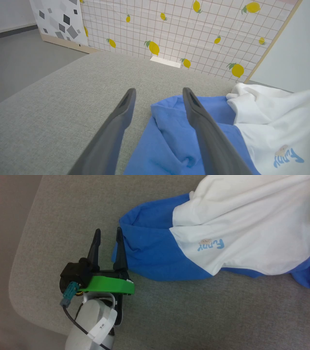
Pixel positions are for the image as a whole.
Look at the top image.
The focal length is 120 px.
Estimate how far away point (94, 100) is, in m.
0.204
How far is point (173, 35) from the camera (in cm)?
74.2
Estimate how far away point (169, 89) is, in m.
0.251
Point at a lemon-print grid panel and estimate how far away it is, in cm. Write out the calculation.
Position in the image: (181, 31)
Opposite edges: (87, 40), (273, 40)
Span in the image = 273 - 87 = 186 px
Real span ~ 120.9 cm
Distance = focal length * real span / span in the image = 120 * 120.9 / 186 = 78.0 cm
